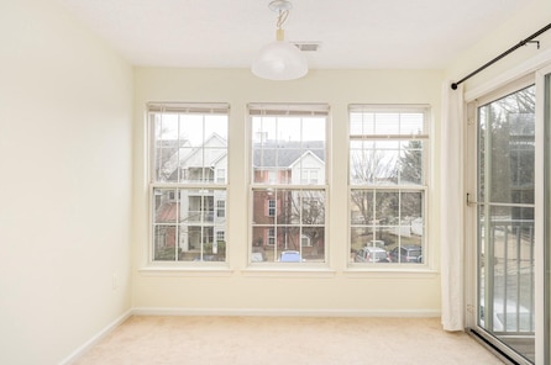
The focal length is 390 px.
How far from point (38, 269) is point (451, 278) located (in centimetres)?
325

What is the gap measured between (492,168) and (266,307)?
2455 mm

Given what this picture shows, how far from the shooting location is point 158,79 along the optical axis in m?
3.98

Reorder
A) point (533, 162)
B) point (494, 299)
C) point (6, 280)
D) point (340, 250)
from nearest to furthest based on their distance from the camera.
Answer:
1. point (6, 280)
2. point (533, 162)
3. point (494, 299)
4. point (340, 250)

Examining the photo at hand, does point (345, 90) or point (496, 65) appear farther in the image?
point (345, 90)

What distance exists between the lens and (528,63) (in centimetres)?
255

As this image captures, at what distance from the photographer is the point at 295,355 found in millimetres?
2922

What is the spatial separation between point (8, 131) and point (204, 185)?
2015 mm

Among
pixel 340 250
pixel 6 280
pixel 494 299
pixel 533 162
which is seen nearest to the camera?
pixel 6 280

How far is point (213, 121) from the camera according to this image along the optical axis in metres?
4.05

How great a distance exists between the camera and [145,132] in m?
3.98

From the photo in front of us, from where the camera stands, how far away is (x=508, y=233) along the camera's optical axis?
115 inches

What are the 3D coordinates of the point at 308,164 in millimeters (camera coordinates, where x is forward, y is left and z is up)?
(4034, -344, 185)

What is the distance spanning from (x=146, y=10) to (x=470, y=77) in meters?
2.66

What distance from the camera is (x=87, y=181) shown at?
9.88 ft

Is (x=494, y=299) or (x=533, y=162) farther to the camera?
(x=494, y=299)

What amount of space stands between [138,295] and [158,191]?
1077 millimetres

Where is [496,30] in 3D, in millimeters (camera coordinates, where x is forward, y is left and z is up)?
(2992, -1704, 1176)

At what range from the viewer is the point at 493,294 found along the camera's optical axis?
10.3ft

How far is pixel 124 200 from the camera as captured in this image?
3730mm

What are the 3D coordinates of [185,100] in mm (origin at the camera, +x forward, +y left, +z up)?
(3986, 917, 840)

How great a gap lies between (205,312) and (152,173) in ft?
5.06

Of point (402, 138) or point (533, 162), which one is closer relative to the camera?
point (533, 162)
